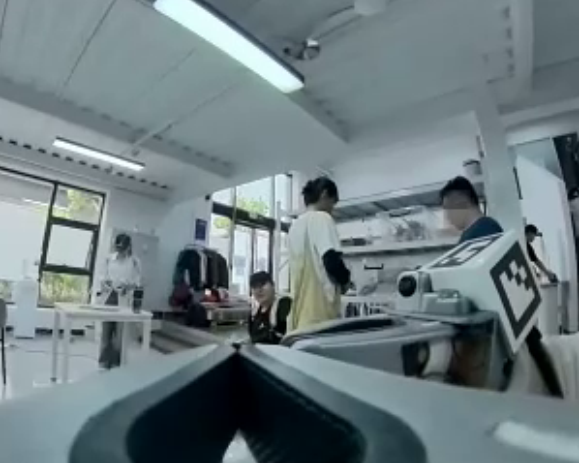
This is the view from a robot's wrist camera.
**Estimate the distance that separates point (215, 219) and point (390, 132). (in m)**
3.88 meters

**Tell me if point (328, 245) is nearer to the camera than 4 meters.**
Yes

**Give the depth of point (204, 318) relative to the camera. (in m)**
4.85 meters

